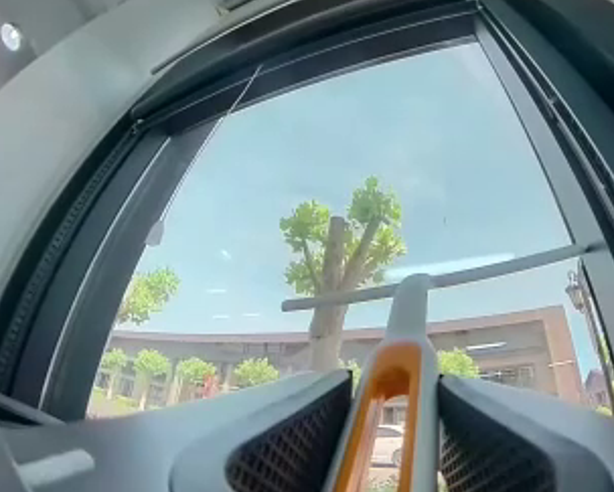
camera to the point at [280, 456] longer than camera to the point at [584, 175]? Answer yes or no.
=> no
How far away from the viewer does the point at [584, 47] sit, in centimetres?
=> 15.0
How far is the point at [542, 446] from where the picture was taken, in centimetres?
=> 4.4
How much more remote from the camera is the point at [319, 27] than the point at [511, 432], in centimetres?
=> 41.8
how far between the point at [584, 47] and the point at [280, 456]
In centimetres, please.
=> 32.4
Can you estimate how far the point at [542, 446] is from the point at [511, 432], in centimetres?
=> 0.9
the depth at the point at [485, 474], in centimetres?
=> 6.2
